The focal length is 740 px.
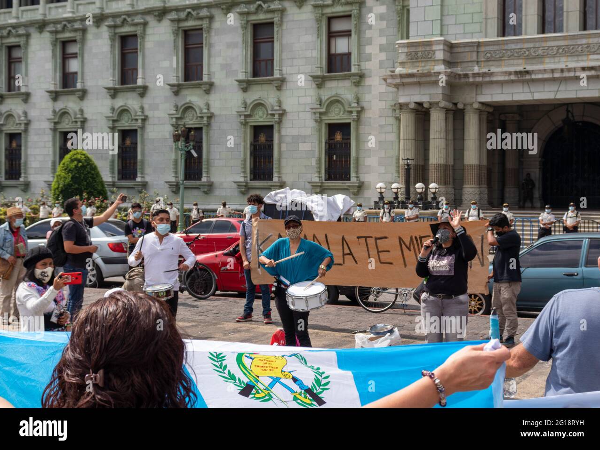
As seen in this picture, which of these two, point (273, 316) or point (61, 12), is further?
point (61, 12)

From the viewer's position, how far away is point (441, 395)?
236 cm

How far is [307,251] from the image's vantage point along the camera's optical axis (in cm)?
895

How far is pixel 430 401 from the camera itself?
7.65 ft

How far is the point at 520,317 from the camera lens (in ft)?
42.3

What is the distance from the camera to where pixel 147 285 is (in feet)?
30.0

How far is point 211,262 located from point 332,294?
2.64 metres

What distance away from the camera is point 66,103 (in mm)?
38746

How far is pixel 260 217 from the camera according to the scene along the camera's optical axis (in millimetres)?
13611

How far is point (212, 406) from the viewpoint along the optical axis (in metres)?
4.41

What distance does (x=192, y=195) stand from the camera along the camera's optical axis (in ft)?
118

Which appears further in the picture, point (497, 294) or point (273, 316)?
point (273, 316)

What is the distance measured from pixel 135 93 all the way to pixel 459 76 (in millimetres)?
16537

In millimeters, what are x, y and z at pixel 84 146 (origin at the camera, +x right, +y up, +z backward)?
(-11189, 4101, -38744)

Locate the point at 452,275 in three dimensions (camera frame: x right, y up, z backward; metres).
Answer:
(1.66, -0.54, -8.06)

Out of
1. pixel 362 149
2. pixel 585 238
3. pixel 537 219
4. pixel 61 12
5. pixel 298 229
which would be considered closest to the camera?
pixel 298 229

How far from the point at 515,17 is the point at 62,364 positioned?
97.2 feet

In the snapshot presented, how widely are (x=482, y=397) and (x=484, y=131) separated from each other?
27.4m

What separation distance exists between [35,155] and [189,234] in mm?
25456

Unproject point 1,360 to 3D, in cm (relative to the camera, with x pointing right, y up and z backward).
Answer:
(-188, -85, -469)

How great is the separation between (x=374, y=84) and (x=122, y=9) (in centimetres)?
1384

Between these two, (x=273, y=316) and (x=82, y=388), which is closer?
(x=82, y=388)

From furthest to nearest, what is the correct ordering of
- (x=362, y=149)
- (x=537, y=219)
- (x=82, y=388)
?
(x=362, y=149) → (x=537, y=219) → (x=82, y=388)
